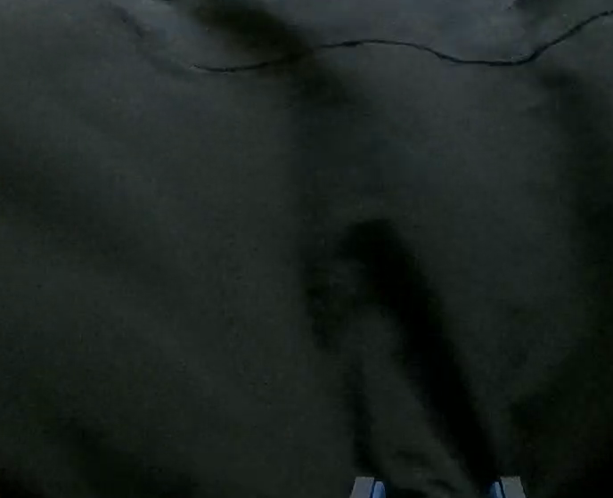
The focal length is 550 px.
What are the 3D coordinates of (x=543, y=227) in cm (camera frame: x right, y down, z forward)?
(6.2, -0.7, 13.9)

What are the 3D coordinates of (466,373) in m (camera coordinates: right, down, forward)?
(0.038, 0.029, 0.127)

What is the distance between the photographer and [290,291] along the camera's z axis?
14.9 cm

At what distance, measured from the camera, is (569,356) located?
0.120 m

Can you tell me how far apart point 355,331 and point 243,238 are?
0.139 ft

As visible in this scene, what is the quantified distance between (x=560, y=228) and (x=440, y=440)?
6.4 centimetres

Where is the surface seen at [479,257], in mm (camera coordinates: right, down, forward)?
(44, 2, 140)

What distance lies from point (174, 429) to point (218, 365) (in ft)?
0.065

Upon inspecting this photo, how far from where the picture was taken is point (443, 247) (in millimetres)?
143

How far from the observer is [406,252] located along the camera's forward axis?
14.4cm

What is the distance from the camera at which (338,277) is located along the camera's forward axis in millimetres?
148

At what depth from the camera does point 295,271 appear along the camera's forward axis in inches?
5.99

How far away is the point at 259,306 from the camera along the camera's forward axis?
0.147m

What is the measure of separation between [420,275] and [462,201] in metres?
0.026

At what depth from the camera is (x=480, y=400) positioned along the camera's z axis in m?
0.124

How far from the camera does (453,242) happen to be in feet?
0.469

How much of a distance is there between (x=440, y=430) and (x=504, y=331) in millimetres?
29

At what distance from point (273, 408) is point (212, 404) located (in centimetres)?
1.5
